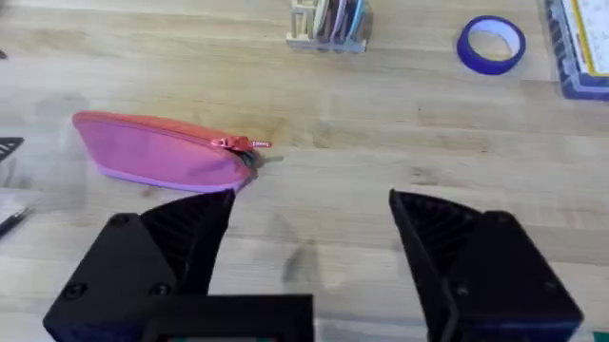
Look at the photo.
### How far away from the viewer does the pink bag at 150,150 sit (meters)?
Roughly 0.434 m.

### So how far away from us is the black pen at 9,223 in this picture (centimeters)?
It's 46.7 cm away.

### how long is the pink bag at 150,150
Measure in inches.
8.7 in.

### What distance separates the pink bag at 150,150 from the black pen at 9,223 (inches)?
About 9.0 in.

